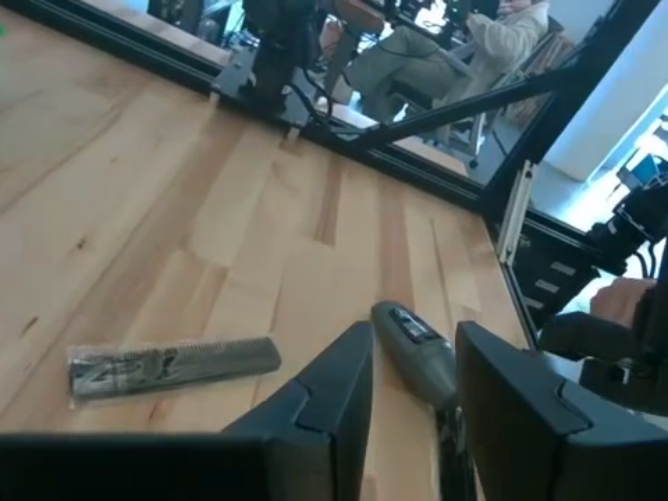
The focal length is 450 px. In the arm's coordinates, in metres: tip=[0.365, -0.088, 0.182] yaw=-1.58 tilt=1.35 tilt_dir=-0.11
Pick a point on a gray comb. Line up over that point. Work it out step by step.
Gray comb: pixel (171, 368)
Where the gripper would land: below the image
Offset right in the image ≈ -0.069 m
Offset up in the image ≈ 0.114 m
Image right, in the arm's axes = (cos(yaw), sin(yaw)) = (cos(-1.58), sin(-1.58)) = (-0.009, -1.000)
Image up, in the arm's axes = (-sin(yaw), cos(yaw)) = (1.000, -0.009)
Move = offset right × image right + offset up × image up = -0.069 × (-0.009, -1.000) + 0.114 × (1.000, -0.009) = (0.115, 0.068) m
Target = tip + move = (0.365, -0.088) + (0.115, 0.068) = (0.480, -0.020) m
Distance to move = √(0.115² + 0.068²) = 0.134 m
Already lined up (within 0.02 m)? 0.134 ≥ 0.02, so no
